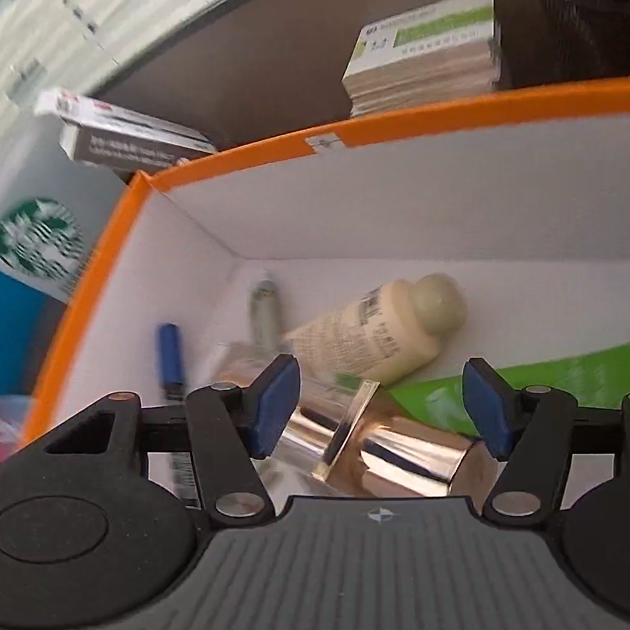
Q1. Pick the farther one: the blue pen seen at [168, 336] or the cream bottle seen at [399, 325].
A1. The blue pen.

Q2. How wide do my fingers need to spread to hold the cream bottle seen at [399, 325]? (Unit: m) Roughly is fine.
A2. 0.04m.

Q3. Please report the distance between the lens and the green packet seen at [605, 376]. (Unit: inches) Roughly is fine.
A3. 6in.

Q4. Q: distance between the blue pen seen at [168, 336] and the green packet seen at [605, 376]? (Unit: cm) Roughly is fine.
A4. 24cm.

